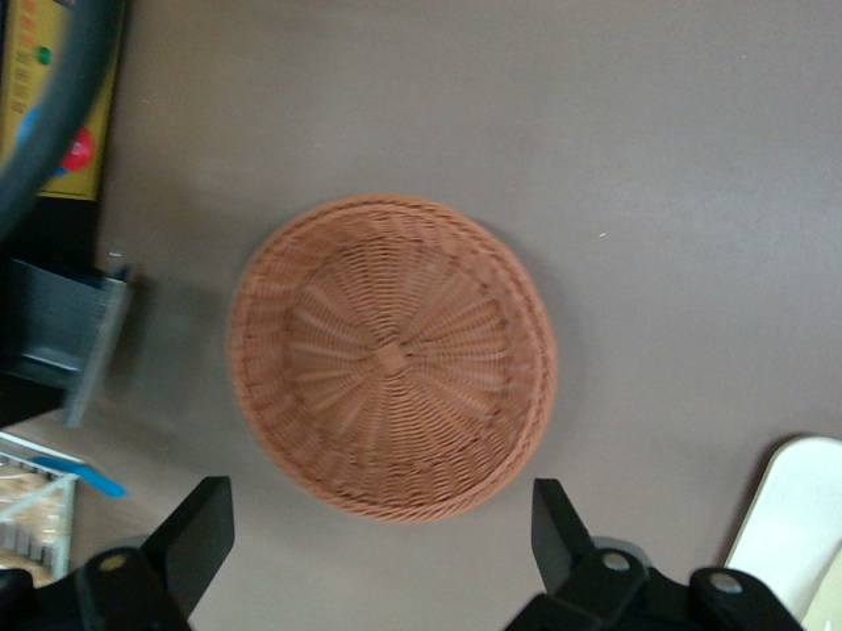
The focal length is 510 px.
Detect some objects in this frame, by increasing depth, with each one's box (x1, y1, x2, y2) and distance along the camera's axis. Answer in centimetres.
- white plastic board: [726, 438, 842, 619], 44.4 cm
- brown wicker basket: [229, 195, 557, 522], 47.6 cm
- blue plastic handle: [32, 456, 126, 498], 59.1 cm
- white wire basket: [0, 432, 78, 586], 59.7 cm

